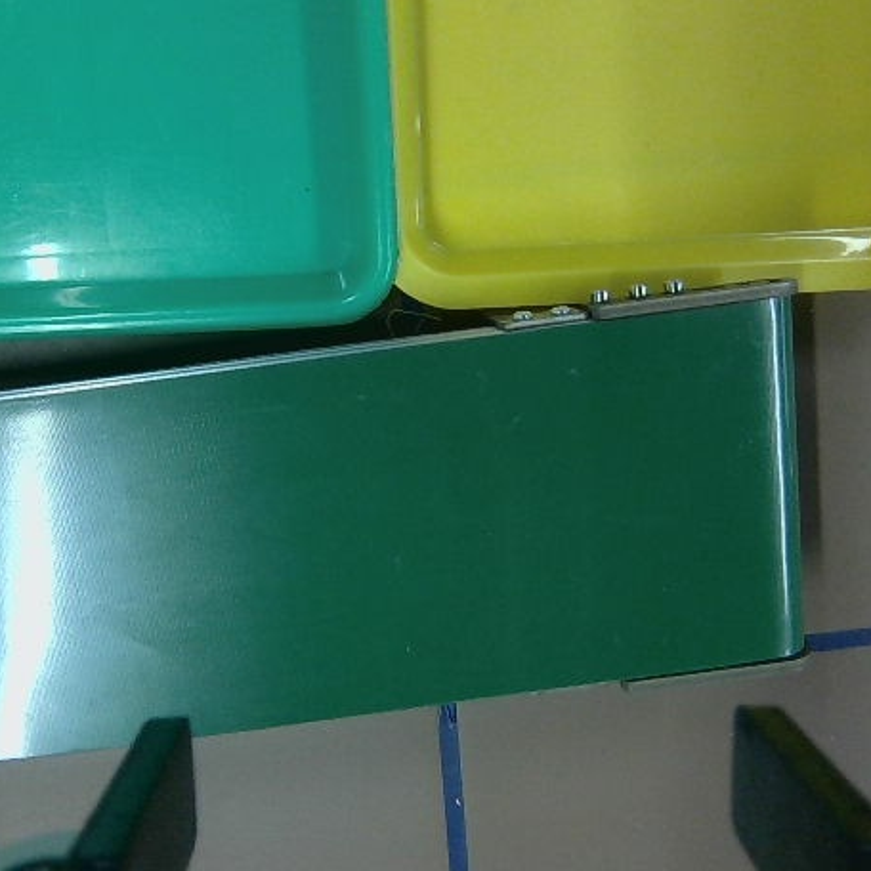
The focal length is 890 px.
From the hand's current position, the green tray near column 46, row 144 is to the left.
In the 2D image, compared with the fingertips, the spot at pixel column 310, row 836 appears lower.
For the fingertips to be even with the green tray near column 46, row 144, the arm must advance 24 cm.
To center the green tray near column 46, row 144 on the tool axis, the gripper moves 16 cm left and 15 cm up.
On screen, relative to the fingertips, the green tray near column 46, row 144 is higher.
